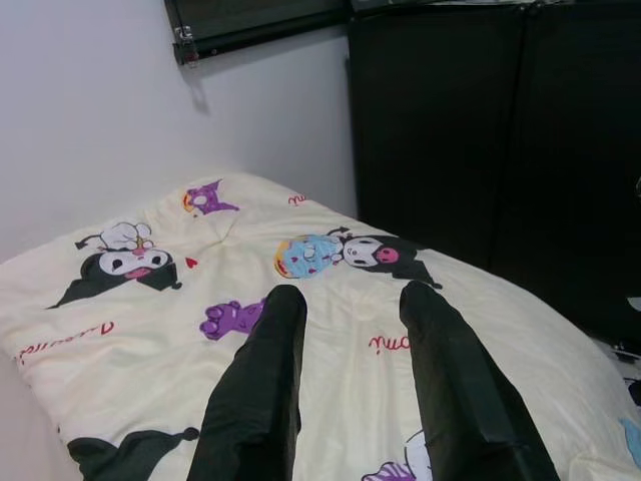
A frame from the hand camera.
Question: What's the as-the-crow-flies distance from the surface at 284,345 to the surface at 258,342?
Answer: 0.5 cm.

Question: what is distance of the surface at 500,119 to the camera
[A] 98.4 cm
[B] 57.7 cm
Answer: A

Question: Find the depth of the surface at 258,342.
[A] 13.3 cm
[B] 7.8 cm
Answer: B

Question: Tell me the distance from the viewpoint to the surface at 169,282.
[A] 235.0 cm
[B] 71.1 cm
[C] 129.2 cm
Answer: B

